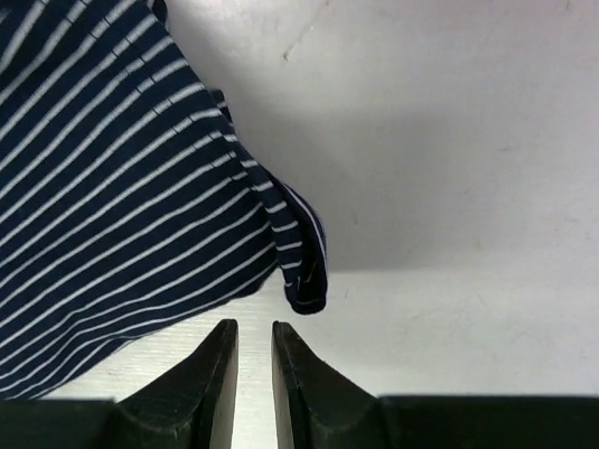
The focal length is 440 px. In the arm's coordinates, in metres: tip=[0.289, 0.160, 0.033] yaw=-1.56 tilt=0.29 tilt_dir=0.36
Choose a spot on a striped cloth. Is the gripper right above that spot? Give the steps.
Striped cloth: pixel (86, 206)
Going straight down, the gripper lands at: (252, 291)
Gap right in the picture ≈ -0.059 m
Gap up in the picture ≈ 0.031 m
Picture right, in the arm's axes = (cos(yaw), sin(yaw)) = (cos(-1.56), sin(-1.56)) = (0.011, -1.000)
Picture up, in the arm's axes = (-sin(yaw), cos(yaw)) = (1.000, 0.011)
Move = gap right · picture right + gap up · picture up = -0.059 · (0.011, -1.000) + 0.031 · (1.000, 0.011) = (0.030, 0.059) m
New position = tip + move = (0.289, 0.160) + (0.030, 0.059) = (0.319, 0.219) m
Length of the move = √(0.030² + 0.059²) = 0.066 m
Lined up (within 0.02 m)? 0.066 ≥ 0.02, so no
